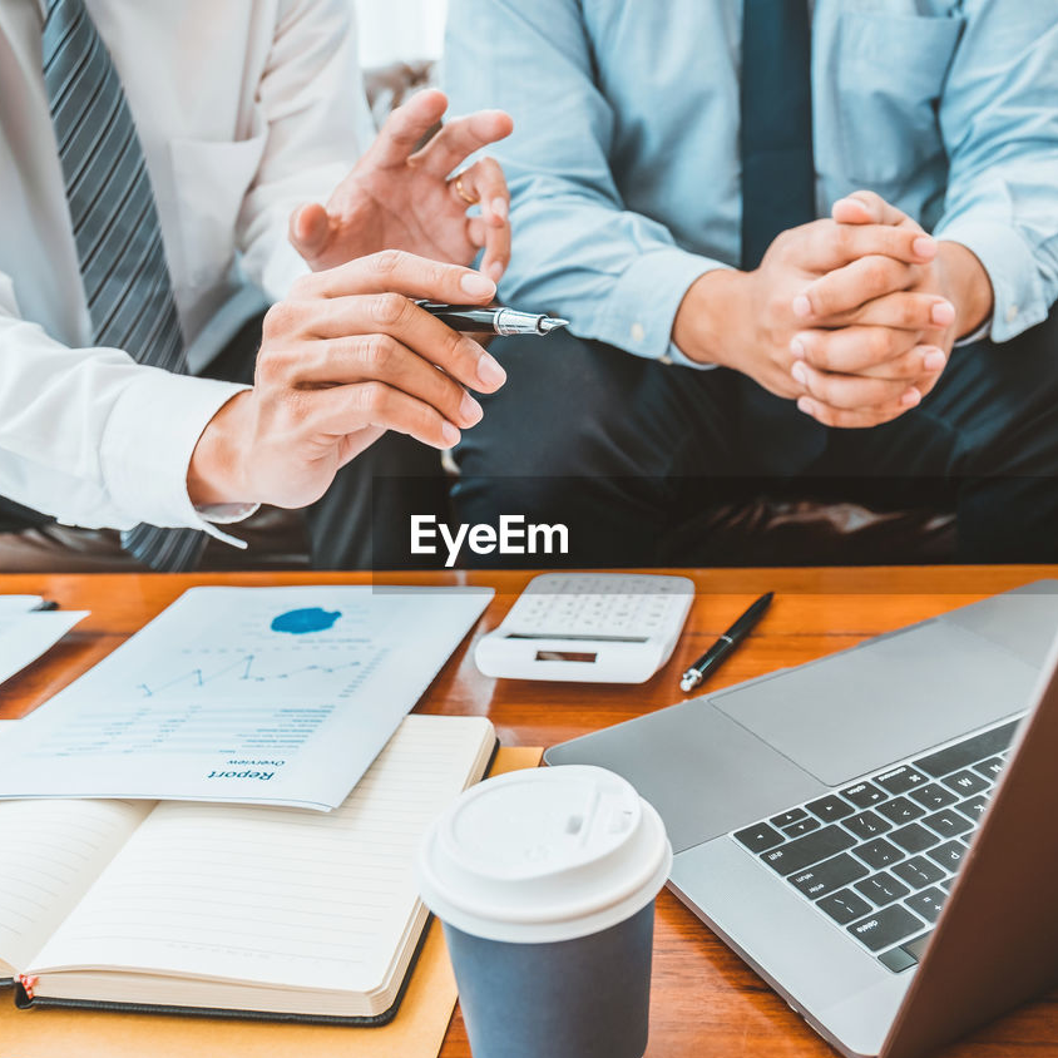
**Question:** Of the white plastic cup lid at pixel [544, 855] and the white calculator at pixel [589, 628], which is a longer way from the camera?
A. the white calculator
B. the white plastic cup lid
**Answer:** A.

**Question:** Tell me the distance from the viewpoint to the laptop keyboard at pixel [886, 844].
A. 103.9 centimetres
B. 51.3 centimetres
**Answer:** B.

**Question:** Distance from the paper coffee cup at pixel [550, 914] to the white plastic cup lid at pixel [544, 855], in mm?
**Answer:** 21 millimetres

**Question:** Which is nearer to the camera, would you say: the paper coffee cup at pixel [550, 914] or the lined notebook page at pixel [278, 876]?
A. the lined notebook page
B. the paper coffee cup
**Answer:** B.

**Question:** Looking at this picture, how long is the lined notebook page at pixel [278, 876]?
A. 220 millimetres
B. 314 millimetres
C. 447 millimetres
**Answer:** A.

